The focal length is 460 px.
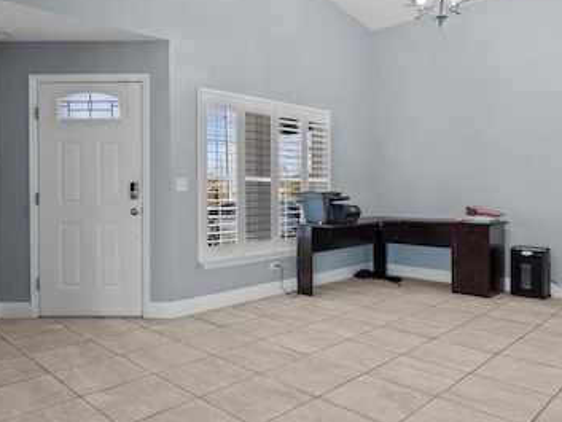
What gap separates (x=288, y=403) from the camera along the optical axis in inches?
99.8

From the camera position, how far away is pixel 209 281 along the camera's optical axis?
440 centimetres

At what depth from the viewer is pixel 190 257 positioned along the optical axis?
425cm

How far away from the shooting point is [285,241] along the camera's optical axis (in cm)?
510

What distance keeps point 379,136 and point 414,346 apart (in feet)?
11.2

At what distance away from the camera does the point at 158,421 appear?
7.73 ft

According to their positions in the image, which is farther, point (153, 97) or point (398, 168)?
point (398, 168)

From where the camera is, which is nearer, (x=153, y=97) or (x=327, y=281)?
(x=153, y=97)

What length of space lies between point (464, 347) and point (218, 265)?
2243 millimetres

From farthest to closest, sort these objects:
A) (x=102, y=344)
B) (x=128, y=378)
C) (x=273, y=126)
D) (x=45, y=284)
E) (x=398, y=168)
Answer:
(x=398, y=168) > (x=273, y=126) > (x=45, y=284) > (x=102, y=344) > (x=128, y=378)

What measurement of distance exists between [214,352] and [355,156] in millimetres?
3539

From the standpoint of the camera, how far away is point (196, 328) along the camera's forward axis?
3.85 m

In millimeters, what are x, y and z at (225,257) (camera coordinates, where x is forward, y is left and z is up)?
(4497, 548, -443)

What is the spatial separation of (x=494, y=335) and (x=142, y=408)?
2.69 metres

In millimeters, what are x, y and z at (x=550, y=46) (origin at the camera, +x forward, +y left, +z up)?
(4798, -2821, 1730)

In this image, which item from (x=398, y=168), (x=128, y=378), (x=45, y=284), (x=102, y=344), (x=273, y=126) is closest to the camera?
(x=128, y=378)

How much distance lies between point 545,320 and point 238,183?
3.03m

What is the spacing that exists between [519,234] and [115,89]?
4.45 m

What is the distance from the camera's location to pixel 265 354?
10.7 ft

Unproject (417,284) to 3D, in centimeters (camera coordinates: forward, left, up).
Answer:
(561, -164, -87)

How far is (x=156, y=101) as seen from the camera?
4047 millimetres

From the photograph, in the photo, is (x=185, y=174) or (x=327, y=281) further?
(x=327, y=281)

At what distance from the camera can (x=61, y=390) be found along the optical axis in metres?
2.70
